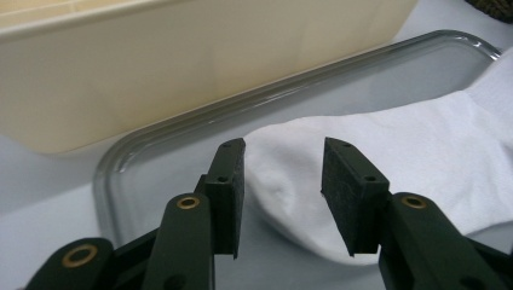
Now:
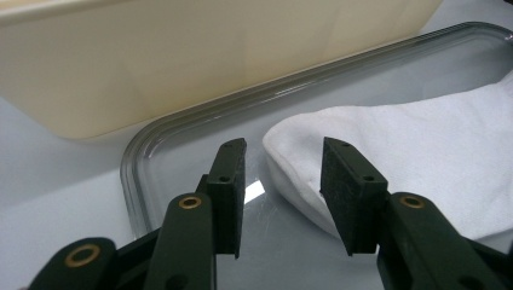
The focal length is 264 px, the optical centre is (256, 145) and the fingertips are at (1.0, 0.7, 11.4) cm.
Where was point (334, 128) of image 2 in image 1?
[302, 139]
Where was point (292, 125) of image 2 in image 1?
[260, 136]
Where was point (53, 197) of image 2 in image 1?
[26, 212]
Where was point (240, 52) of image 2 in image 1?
[208, 66]
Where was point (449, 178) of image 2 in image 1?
[414, 185]
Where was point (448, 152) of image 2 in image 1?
[413, 160]
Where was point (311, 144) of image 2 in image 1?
[279, 155]
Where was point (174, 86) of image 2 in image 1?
[145, 100]
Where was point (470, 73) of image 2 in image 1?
[440, 80]
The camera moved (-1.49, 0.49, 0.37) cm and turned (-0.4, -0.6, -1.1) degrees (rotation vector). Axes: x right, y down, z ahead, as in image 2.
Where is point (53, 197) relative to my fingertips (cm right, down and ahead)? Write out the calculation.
Same point in image 1: (26, 212)
Lens distortion: small
Without the rotation = (26, 212) rotated by (0.4, 0.6, 1.1) degrees = (30, 205)
Disparity in x = 30 - 53 = -23 px
Pixels from centre = 30 - 256 = -226 px
Depth = (focal length * move right - pixels from centre * move ahead) / disparity = (264 * (-1.49) - (-226) * 0.37) / (-23) = (-393.36 - (-83.62)) / (-23) = -309.74 / (-23) = 13.5 cm
Right of the camera ~ -10.6 cm
Down from the camera ~ 2.7 cm
Offset = (right, down, depth) - fingertips = (-10.6, 2.7, 13.5) - (1.0, 0.7, 11.4) = (-11.6, 2.0, 2.1) cm
Would the fingertips close on that exact spot? no
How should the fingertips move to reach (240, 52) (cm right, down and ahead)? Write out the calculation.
Same point in image 1: (208, 66)
Lens distortion: small
Without the rotation = (208, 66) rotated by (0.4, 0.6, 1.1) degrees = (212, 63)
Disparity in x = 212 - 240 = -28 px
Pixels from centre = 212 - 256 = -44 px
Depth = (focal length * move right - pixels from centre * move ahead) / disparity = (264 * (-1.49) - (-44) * 0.37) / (-28) = (-393.36 - (-16.28)) / (-28) = -377.08 / (-28) = 13.5 cm
Right of the camera = (x - centre x) * depth / focal length = (240 - 256) * 13.5 / 264 = -0.8 cm
Down from the camera = (y - centre y) * depth / focal length = (52 - 145) * 13.5 / 264 = -4.8 cm
Offset = (right, down, depth) - fingertips = (-0.8, -4.8, 13.5) - (1.0, 0.7, 11.4) = (-1.8, -5.5, 2.1) cm
Would the fingertips close on that exact spot? no
